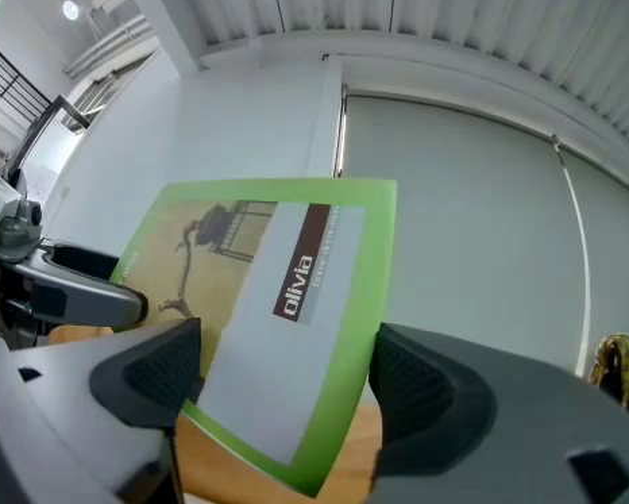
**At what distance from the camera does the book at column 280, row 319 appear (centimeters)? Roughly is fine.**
9

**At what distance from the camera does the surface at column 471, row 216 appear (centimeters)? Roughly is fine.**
83

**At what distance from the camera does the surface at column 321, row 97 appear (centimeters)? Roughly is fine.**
82

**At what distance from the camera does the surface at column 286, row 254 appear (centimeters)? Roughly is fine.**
10

